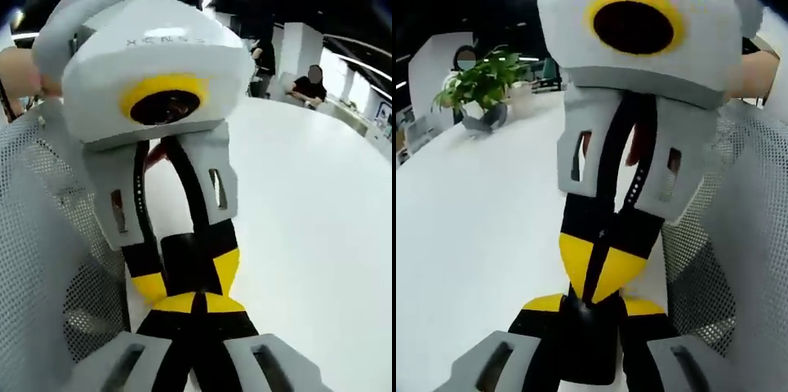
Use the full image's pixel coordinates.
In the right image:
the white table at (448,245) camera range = 0.152 m
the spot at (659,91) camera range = 0.067 m
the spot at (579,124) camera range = 0.089 m
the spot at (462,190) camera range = 0.235 m
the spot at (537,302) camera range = 0.086 m
